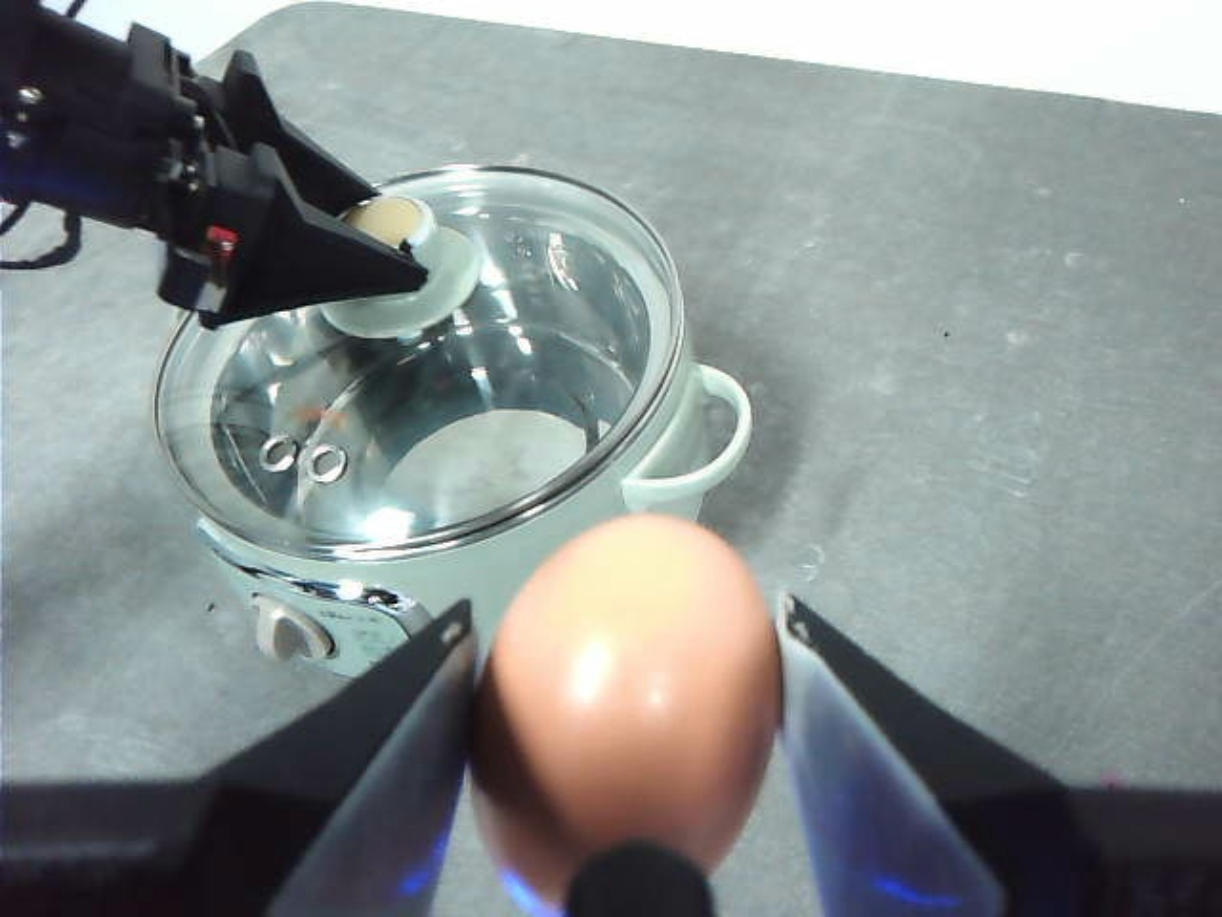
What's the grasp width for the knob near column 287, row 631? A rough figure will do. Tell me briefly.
Probably around 3 cm.
